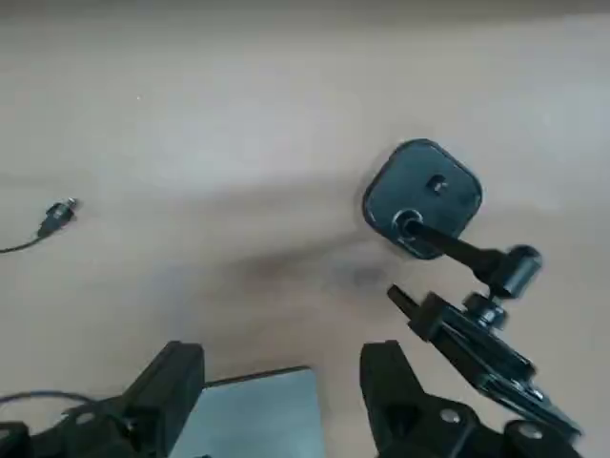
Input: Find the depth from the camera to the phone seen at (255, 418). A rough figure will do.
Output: about 454 millimetres
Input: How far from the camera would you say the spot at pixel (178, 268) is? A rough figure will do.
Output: about 424 millimetres
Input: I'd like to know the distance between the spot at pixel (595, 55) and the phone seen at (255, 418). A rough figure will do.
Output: about 618 millimetres
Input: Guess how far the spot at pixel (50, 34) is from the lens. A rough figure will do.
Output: about 370 millimetres
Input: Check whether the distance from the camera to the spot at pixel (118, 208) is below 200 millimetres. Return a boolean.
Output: false
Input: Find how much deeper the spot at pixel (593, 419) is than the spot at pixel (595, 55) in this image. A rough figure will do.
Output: about 88 millimetres
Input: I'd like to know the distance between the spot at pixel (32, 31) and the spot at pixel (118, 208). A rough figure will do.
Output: about 190 millimetres
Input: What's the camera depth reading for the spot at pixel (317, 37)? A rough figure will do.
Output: about 407 millimetres
